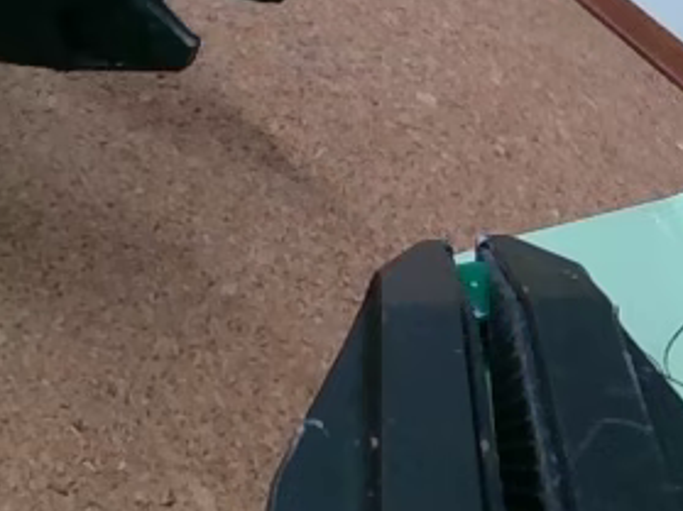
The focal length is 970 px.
Give the 3D distance separating the tiny green-headed pushpin at column 473, row 294 and the spot at column 233, row 262. No need to be exact.
Answer:
approx 126 mm
Need to know how much deeper the spot at column 657, row 272 is than the tiny green-headed pushpin at column 473, row 294. No need to be exact.
Answer:
The spot at column 657, row 272 is farther by 145 mm.
What depth does the camera see the spot at column 321, row 133 at? No need to be exact.
Answer:
It's roughly 240 mm from the lens.
Give me the depth of the spot at column 3, row 209. No need to be exact.
Answer:
204 mm from the camera.
Is the spot at column 233, row 262 set back farther from the camera than the spot at column 527, row 309?
Answer:
yes
